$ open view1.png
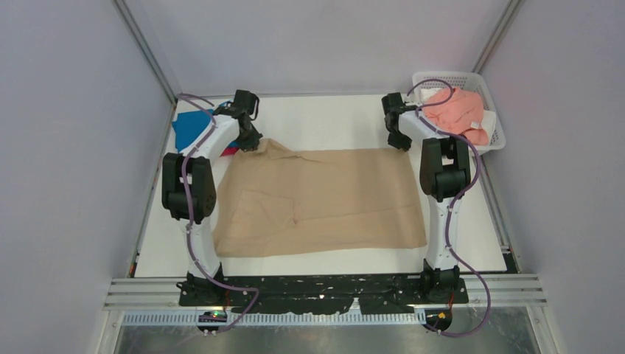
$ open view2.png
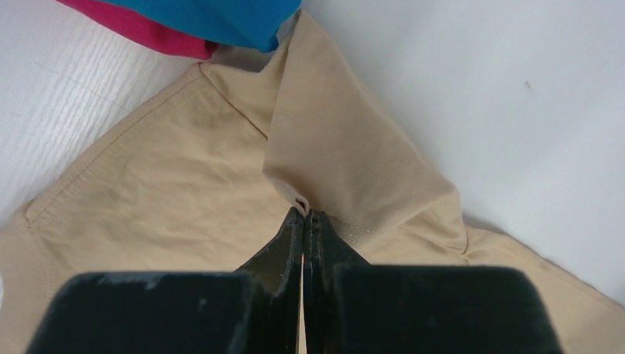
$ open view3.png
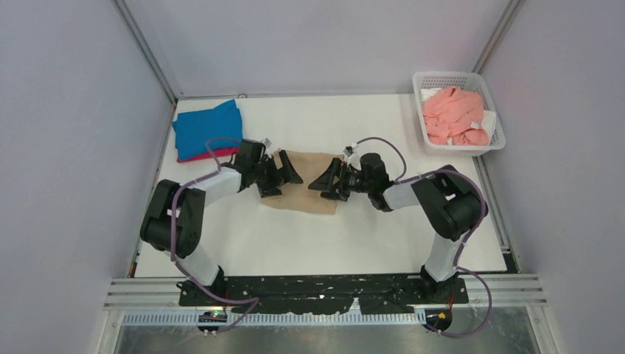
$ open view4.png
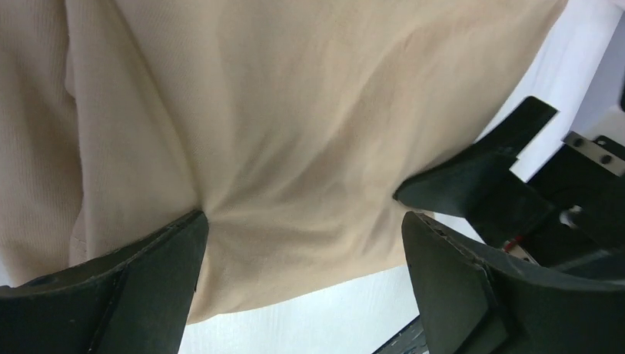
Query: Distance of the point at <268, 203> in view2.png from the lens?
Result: 22.1 centimeters
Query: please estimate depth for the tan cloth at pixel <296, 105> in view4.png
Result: 14.9 centimeters
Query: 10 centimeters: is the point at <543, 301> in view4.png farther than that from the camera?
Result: no
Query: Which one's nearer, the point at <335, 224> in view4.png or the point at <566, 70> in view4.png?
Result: the point at <335, 224> in view4.png
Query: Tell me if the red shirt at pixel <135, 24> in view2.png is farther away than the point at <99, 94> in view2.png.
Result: no
